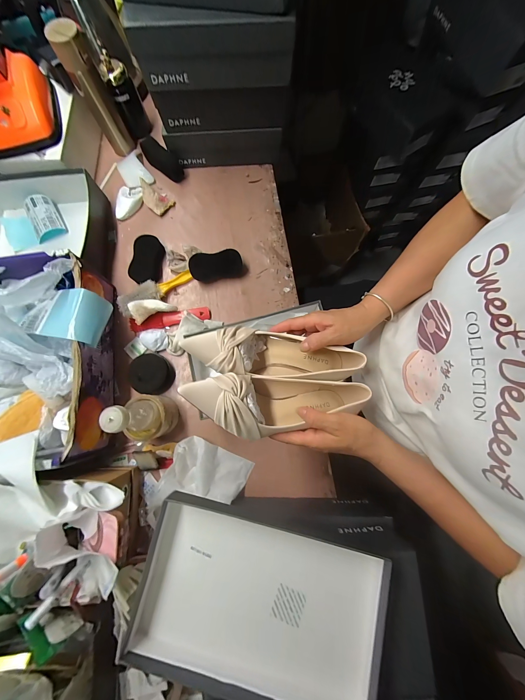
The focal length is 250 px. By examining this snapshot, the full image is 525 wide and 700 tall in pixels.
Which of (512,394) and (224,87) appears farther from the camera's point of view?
(224,87)

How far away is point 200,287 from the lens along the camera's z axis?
63.1 cm

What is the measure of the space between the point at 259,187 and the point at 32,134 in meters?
0.523

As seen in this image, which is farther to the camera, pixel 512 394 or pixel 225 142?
pixel 225 142

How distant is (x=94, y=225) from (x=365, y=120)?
0.812 metres

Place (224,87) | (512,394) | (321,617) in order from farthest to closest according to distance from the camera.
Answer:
1. (224,87)
2. (321,617)
3. (512,394)

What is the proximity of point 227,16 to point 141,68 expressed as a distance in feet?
0.588

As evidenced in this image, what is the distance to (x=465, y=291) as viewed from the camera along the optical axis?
0.714 feet

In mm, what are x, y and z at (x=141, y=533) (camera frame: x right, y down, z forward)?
(-248, 376, 509)

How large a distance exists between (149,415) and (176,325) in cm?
22.7

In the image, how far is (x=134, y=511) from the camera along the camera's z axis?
1.674ft

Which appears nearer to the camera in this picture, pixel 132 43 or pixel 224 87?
pixel 132 43

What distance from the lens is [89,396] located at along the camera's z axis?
1.584 ft

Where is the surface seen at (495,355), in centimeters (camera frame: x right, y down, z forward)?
(18.6, 0.5, 19.9)

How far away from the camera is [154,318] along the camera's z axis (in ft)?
1.938

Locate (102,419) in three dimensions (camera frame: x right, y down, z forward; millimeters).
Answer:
(-253, 110, 393)

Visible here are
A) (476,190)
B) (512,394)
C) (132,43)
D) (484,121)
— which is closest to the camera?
(512,394)

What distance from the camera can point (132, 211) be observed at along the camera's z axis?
0.663m

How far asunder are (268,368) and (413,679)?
443 millimetres

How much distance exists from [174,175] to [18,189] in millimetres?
377

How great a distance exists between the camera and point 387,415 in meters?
0.376

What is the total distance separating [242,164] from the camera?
69.6cm

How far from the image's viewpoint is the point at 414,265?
1.116 feet
